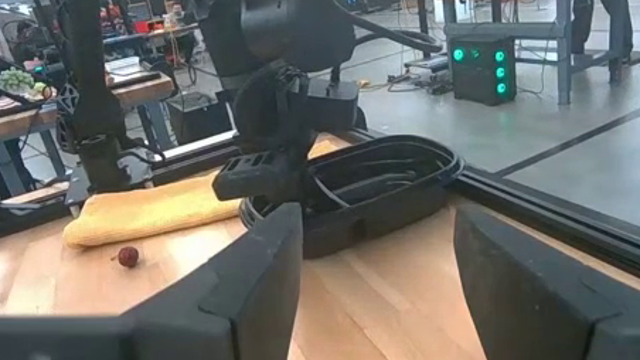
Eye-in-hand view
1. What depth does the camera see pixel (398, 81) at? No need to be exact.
4.1 m
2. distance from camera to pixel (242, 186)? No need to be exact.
0.4 m
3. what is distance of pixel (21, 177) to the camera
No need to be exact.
1.9 m
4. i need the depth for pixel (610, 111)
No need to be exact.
2.7 m
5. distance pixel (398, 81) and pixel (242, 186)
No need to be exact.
3.9 m
